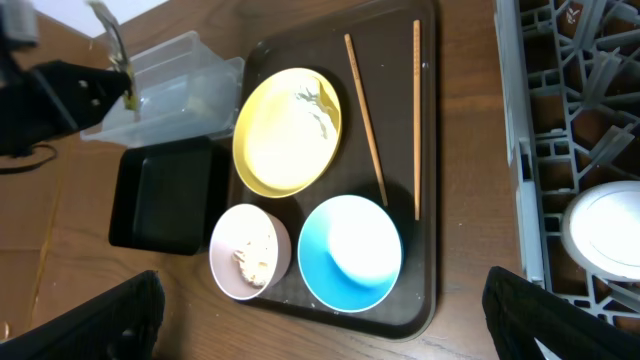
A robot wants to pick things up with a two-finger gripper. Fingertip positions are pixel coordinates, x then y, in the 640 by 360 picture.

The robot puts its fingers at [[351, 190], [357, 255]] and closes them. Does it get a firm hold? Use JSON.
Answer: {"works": true}

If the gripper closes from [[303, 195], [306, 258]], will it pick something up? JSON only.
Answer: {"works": false, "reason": "finger_hits_object"}

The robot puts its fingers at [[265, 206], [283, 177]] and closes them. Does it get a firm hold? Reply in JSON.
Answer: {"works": false, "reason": "blocked"}

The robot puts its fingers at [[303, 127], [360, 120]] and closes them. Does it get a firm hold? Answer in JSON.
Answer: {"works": true}

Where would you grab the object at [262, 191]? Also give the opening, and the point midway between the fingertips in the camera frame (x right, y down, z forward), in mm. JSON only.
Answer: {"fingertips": [[300, 114], [334, 80]], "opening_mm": 65, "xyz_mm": [1, -109, 438]}

